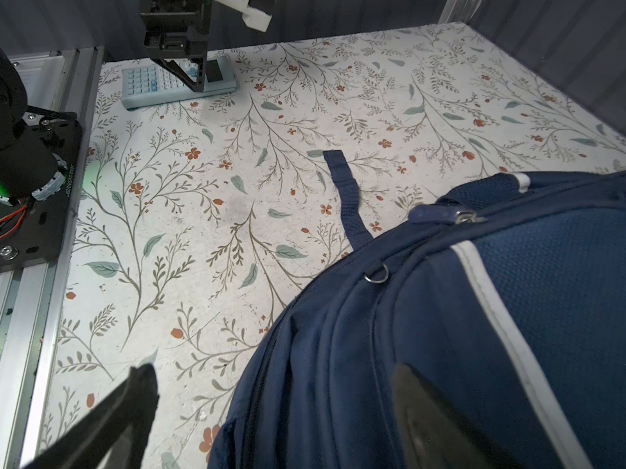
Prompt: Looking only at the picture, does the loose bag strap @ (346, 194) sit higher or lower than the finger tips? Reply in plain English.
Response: The loose bag strap @ (346, 194) is higher in the picture.

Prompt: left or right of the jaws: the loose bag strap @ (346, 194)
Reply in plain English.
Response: To reach the loose bag strap @ (346, 194), the hand has to go right.

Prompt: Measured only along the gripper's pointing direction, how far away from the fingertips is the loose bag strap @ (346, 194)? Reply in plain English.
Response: Looking down the gripper's axis, the fingertips are behind the loose bag strap @ (346, 194) by 20.4 cm.

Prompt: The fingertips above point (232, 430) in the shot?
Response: Yes.

